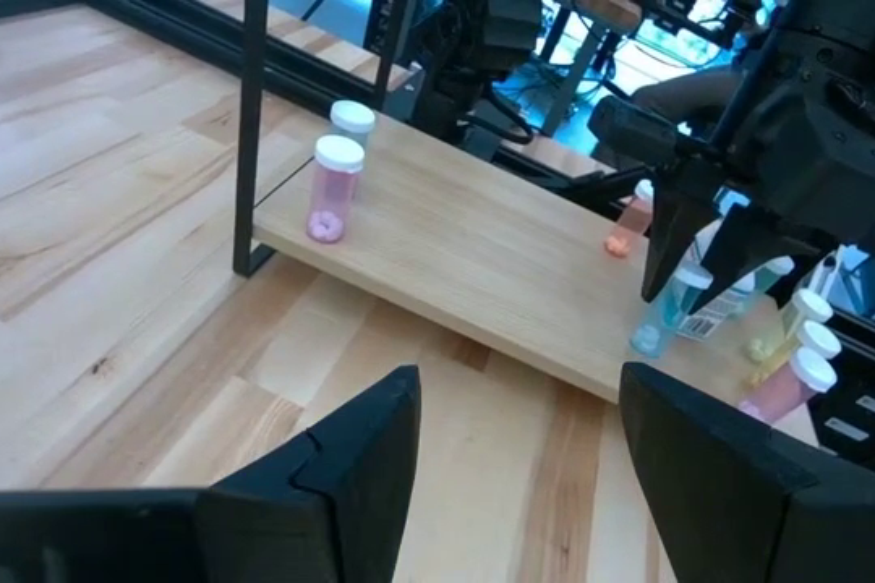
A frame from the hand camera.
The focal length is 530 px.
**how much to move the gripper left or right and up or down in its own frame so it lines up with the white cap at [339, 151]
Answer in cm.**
left 8 centimeters, then up 3 centimeters

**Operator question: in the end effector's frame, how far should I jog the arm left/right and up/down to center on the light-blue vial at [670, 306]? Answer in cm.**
right 11 centimeters, then down 6 centimeters

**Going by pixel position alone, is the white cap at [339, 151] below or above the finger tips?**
above

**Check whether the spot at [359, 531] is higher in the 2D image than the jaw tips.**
no

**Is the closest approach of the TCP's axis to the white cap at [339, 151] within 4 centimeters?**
no

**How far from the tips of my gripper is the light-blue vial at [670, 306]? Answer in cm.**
25 centimeters

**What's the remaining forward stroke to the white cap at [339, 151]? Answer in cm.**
20 centimeters

